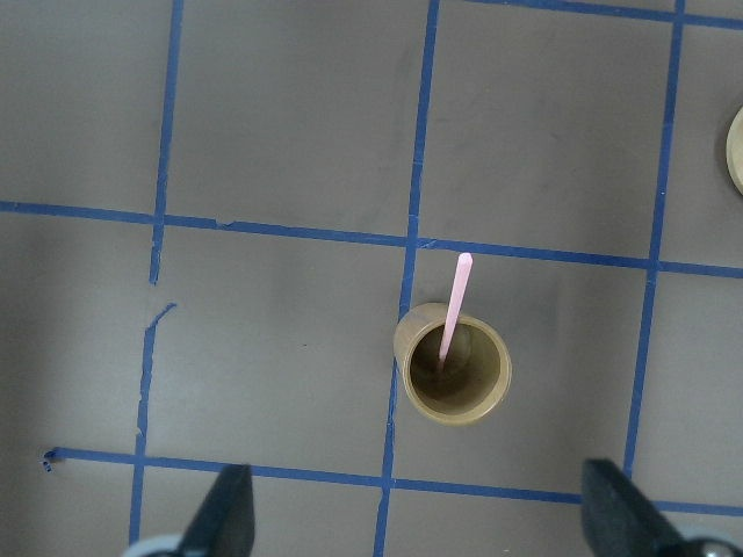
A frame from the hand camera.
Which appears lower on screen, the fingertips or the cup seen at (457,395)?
the fingertips
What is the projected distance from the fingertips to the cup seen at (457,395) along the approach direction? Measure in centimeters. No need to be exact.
roughly 30 cm
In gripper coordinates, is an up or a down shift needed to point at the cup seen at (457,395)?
down
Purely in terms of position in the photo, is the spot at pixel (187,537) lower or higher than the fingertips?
lower
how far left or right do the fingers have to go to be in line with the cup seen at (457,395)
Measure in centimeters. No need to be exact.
6 cm right
